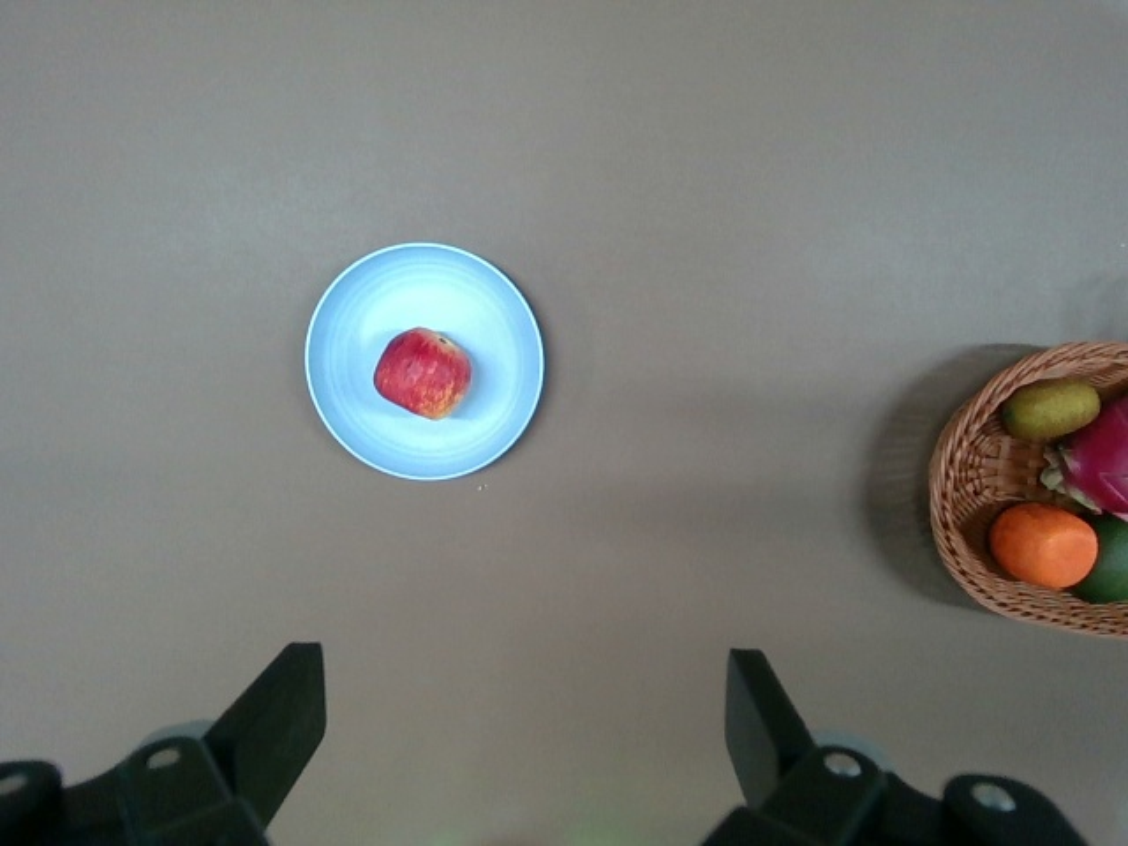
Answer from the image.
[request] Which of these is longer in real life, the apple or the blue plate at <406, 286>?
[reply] blue plate
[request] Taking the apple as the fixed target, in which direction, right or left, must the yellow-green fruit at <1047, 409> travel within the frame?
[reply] left
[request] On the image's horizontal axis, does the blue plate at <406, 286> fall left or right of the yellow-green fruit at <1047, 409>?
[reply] left
